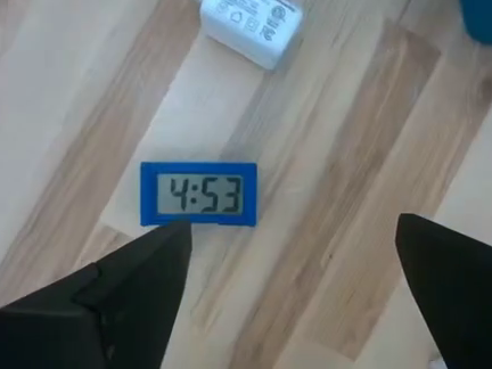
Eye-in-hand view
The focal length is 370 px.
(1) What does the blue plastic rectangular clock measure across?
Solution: About 34 mm
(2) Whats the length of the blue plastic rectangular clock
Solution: About 64 mm
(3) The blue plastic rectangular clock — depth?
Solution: About 205 mm
